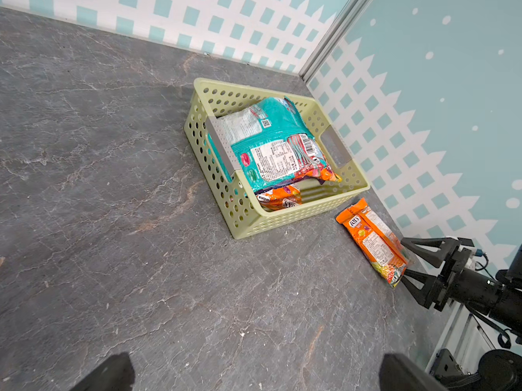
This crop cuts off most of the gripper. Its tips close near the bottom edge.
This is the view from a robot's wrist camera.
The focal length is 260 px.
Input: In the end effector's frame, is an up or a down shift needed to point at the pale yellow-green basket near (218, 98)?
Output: up
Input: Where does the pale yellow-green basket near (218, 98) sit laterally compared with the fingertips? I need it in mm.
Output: left 50 mm
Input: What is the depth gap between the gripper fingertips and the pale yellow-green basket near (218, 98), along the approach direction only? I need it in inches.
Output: approximately 14.7 in
